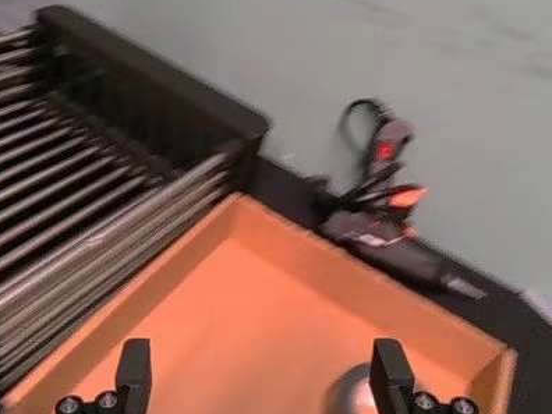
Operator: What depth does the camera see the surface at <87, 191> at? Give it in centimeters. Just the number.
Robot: 38.0
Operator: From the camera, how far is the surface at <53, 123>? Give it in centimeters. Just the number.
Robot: 43.5
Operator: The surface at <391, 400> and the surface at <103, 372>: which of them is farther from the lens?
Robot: surface at <103, 372>
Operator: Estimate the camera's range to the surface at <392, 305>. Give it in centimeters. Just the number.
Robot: 36.2
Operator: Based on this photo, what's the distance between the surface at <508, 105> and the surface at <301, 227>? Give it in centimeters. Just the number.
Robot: 17.2
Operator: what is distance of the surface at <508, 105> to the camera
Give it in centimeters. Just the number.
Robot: 38.1
